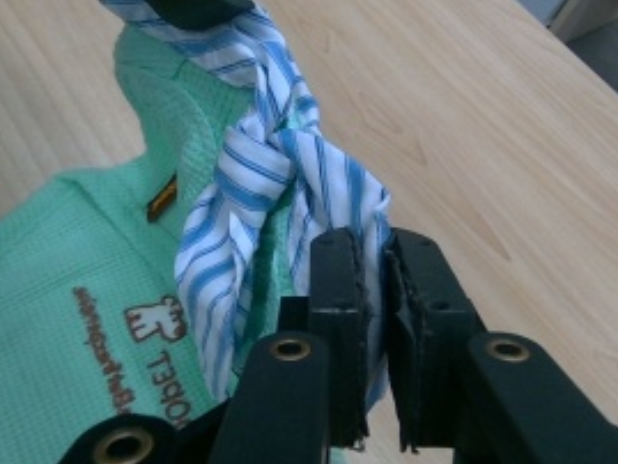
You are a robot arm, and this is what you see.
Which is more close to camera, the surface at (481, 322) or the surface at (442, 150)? surface at (481, 322)
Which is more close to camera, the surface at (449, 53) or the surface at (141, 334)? surface at (141, 334)
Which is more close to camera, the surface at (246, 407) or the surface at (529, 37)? surface at (246, 407)
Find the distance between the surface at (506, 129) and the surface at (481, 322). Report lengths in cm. 27.2
